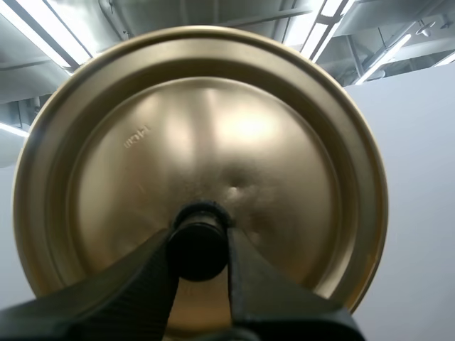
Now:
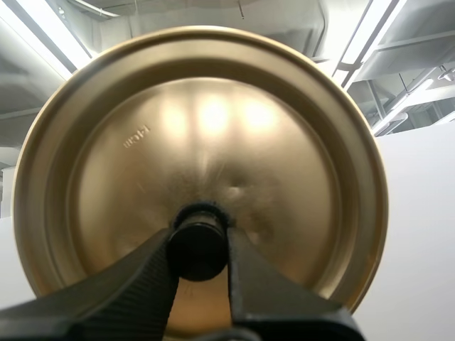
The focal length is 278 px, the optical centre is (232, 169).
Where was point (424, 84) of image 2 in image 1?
[402, 39]
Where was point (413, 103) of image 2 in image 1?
[391, 60]
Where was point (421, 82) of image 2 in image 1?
[399, 37]
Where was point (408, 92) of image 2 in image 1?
[386, 48]
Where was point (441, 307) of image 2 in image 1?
[399, 244]
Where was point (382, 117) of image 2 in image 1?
[360, 75]
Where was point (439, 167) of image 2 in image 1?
[406, 115]
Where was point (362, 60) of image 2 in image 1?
[342, 13]
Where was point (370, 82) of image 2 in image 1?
[349, 37]
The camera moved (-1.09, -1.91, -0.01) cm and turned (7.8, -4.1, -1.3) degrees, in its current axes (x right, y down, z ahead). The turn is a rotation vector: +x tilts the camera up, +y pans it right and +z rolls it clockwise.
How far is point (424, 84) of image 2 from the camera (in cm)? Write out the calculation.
Match in image 1: (402, 39)
Lens distortion: small
Corrected for the turn = (402, 39) rotated by (-7.8, 4.1, 1.3) degrees = (423, 82)
Disparity in y = 82 − 84 = -2 px, too small to triangulate
Estimated depth ≈ 273.7 cm
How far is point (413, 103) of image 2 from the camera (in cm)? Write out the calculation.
Match in image 1: (391, 60)
Lens distortion: small
Corrected for the turn = (391, 60) rotated by (-7.8, 4.1, 1.3) degrees = (413, 102)
Disparity in y = 102 − 103 = -1 px, too small to triangulate
Estimated depth ≈ 313.9 cm
